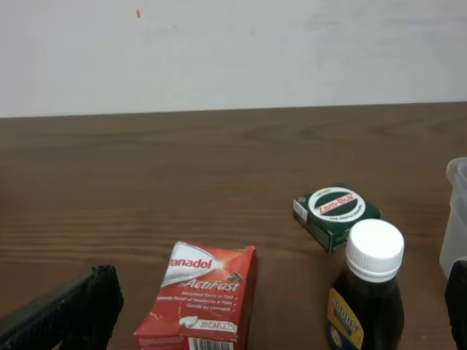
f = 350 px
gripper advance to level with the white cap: 7.2 cm
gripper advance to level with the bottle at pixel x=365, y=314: 6.8 cm
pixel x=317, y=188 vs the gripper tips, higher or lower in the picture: higher
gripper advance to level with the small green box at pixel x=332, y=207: 21.7 cm
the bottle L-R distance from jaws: 5.3 cm right
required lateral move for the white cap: right
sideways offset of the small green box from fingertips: 5.7 cm right
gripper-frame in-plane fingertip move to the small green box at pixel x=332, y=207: 5.7 cm right, 12.2 cm down
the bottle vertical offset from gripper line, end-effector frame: 9.5 cm down
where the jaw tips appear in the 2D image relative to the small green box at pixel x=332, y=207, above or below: below
